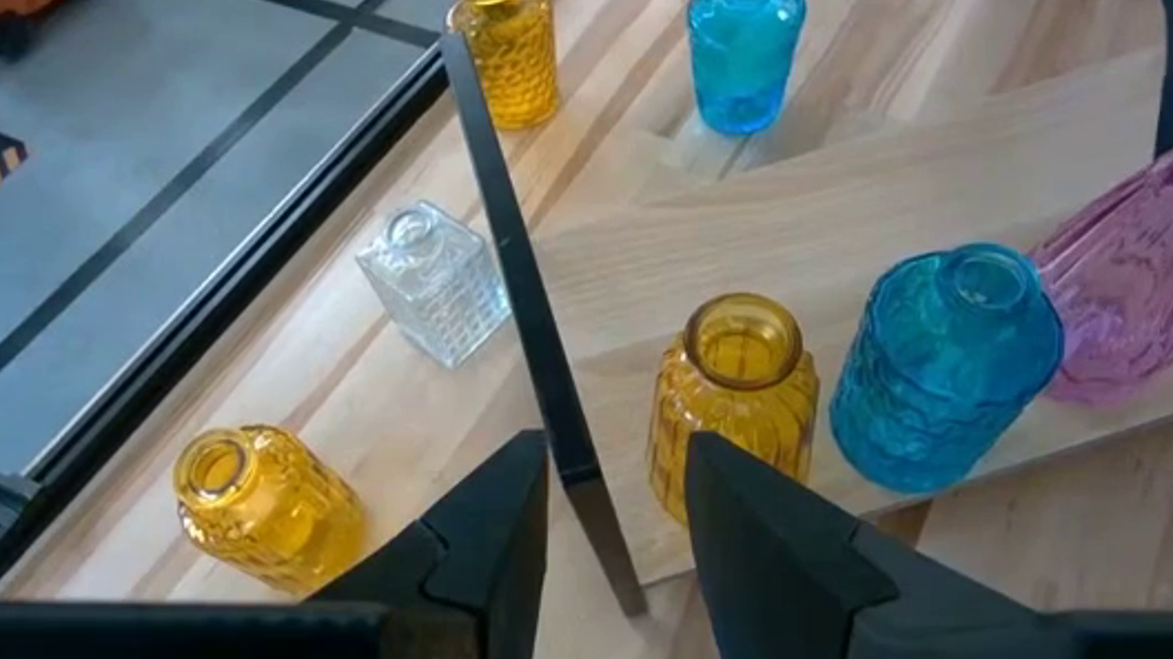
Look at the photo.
**Would the teal-blue vase at (x=959, y=345) need a longer hook than the yellow vase at (x=500, y=14) to pull it in to the camera?**
no

**If the yellow vase at (x=500, y=14) were pushed straight away from the small amber vase at (x=737, y=384), which way would it move from the camera's view, right or left?**
left

**Of right or left, which half of the picture contains the teal-blue vase at (x=959, y=345)?**
right

**A point further along the ray from the yellow vase at (x=500, y=14) past the teal-blue vase at (x=959, y=345) lies on which side of the teal-blue vase at (x=959, y=345), right or left?**
right

**A rope from the camera is just long enough to reach the yellow vase at (x=500, y=14). Would it reach the small amber vase at (x=737, y=384) too?**
yes

